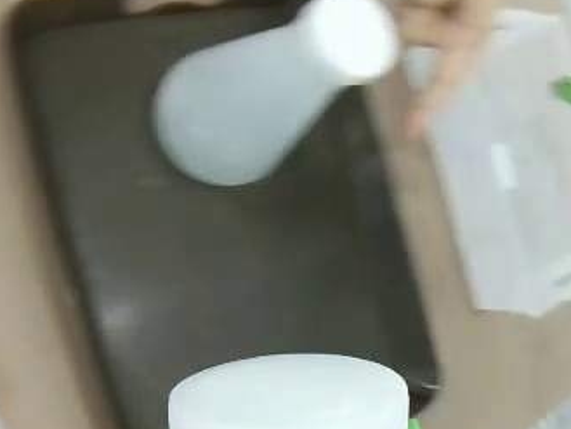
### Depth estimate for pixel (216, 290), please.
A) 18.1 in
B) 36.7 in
A

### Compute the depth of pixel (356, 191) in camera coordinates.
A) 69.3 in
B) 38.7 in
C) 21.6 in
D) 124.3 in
C

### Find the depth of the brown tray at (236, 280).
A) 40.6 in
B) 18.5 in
B

